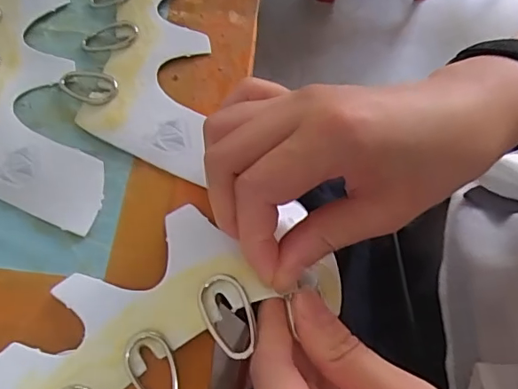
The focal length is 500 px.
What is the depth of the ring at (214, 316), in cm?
20.1
